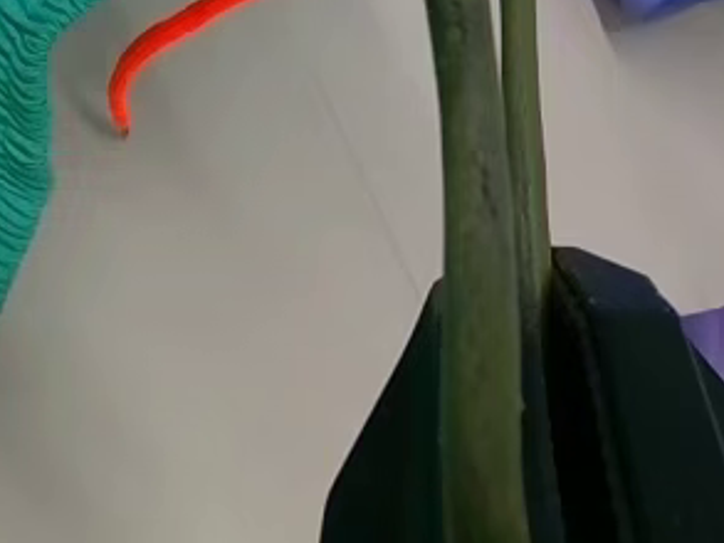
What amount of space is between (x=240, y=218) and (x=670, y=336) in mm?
239

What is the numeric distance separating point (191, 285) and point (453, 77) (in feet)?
0.739

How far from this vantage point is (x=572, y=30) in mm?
488

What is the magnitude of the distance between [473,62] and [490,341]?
0.019 m

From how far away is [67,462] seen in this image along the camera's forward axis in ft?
0.819

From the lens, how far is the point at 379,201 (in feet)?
1.166

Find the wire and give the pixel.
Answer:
(468, 166)

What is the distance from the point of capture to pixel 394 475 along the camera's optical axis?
68 millimetres

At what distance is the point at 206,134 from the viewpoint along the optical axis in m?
0.300

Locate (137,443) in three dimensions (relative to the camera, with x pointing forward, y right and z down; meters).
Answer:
(0.264, -0.057, 0.044)

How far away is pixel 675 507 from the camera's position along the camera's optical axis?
0.204 feet

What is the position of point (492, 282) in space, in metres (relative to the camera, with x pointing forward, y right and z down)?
(0.068, 0.009, 0.001)

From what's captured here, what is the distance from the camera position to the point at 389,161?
0.365m

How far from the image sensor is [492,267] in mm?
68
